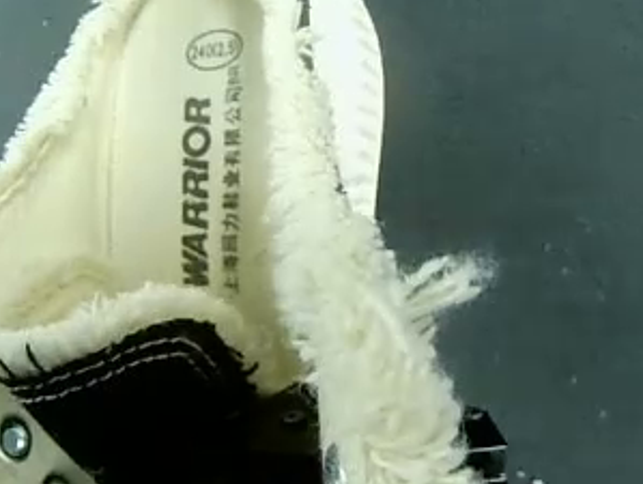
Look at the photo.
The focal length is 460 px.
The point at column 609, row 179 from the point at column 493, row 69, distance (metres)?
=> About 0.046 m, straight-line.
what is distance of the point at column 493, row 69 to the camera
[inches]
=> 4.6 in from the camera.
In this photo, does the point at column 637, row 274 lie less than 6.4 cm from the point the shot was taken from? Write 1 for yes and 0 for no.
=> 0
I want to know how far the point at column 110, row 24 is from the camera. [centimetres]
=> About 10.6 cm.
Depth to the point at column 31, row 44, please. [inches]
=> 6.8 in, roughly.
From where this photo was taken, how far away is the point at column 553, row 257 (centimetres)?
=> Its depth is about 11.6 cm.
